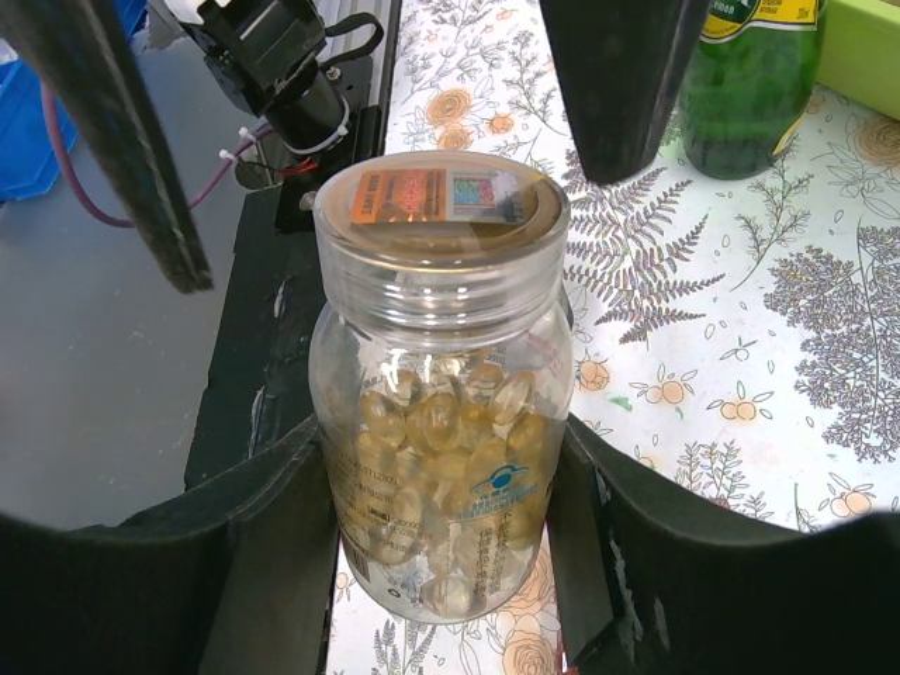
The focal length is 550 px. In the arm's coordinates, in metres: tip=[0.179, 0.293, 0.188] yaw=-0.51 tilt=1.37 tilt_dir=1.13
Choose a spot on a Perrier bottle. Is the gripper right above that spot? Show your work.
Perrier bottle: pixel (746, 94)
Spot straight below the gripper: (445, 414)
Error right in the picture ≈ 0.129 m
Error up in the picture ≈ 0.191 m
Picture right, in the arm's axes = (cos(yaw), sin(yaw)) = (cos(-0.51), sin(-0.51)) = (0.873, -0.488)
Picture up, in the arm's axes = (-sin(yaw), cos(yaw)) = (0.488, 0.873)
Move = error right * picture right + error up * picture up = 0.129 * (0.873, -0.488) + 0.191 * (0.488, 0.873) = (0.206, 0.104) m
New position = tip + move = (0.179, 0.293) + (0.206, 0.104) = (0.385, 0.397) m
Distance to move = sqrt(0.206^2 + 0.104^2) = 0.231 m
Lined up (within 0.02 m)? 0.231 >= 0.02, so no
